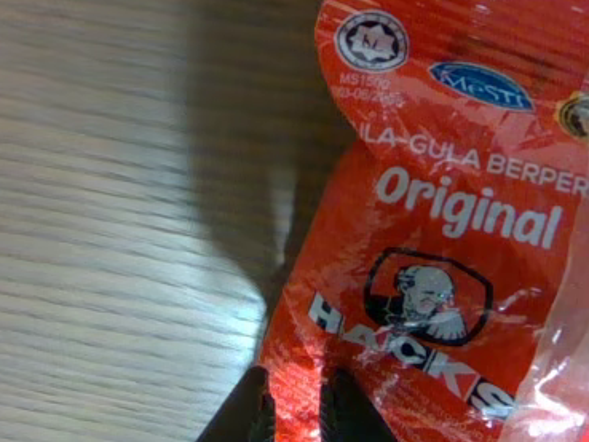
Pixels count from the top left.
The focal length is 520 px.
Estimate the distance that separates pixel (x=498, y=428) and pixel (x=573, y=331). Answer in a sentence. Measured in 3D, the distance from pixel (x=498, y=428) to pixel (x=573, y=331) is 21 mm.
pixel (x=138, y=377) vs pixel (x=388, y=94), which is further away
Answer in a sentence. Between pixel (x=388, y=94) and pixel (x=138, y=377), the one that lies farther from the camera is pixel (x=138, y=377).
What is the depth value of pixel (x=363, y=428)? Answer in a sentence. Pixel (x=363, y=428) has a depth from the camera of 70 mm.
From this vantage point, how far off is pixel (x=498, y=428)? Answer in a sentence. Pixel (x=498, y=428) is at a depth of 90 mm.
How far is pixel (x=347, y=264) from me, looking through this camera? Answer in a sentence. The estimated depth of pixel (x=347, y=264) from the camera is 88 mm.
